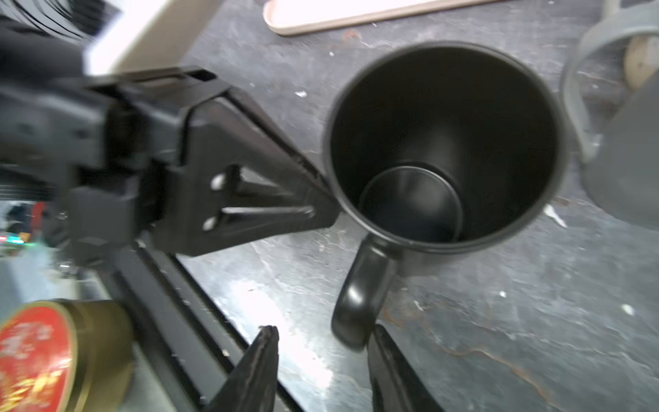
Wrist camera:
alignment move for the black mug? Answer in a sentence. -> The lateral and vertical move bringing the gripper in line with the black mug is 0.062 metres to the right and 0.027 metres up.
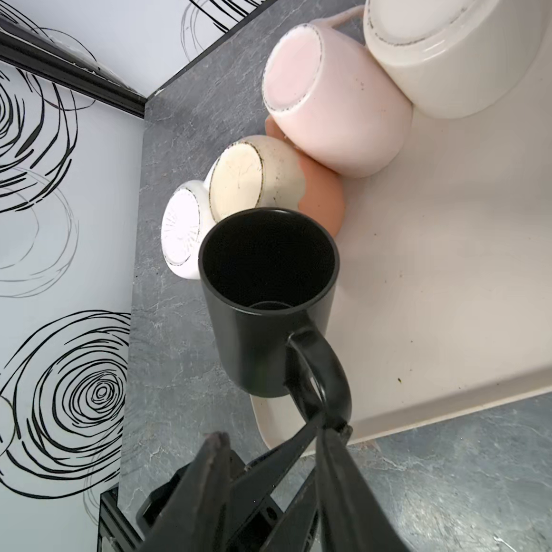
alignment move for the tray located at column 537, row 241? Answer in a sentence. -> The lateral and vertical move bringing the gripper in line with the tray is 0.164 metres to the right and 0.012 metres up.
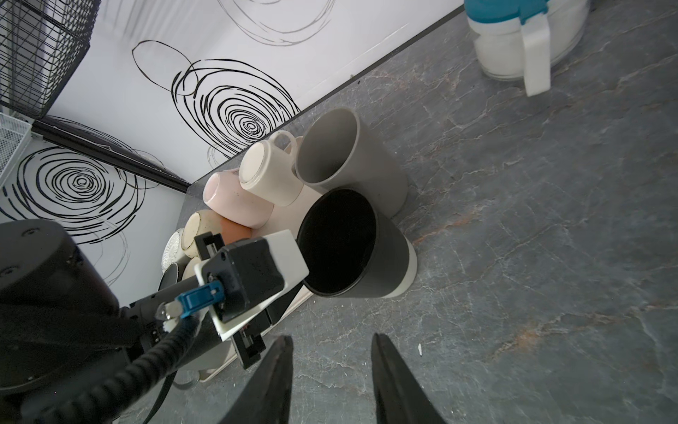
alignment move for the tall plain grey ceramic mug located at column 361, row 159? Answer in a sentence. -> The lateral and vertical move bringing the gripper in line with the tall plain grey ceramic mug located at column 361, row 159 is 0.029 metres to the right and 0.031 metres up.
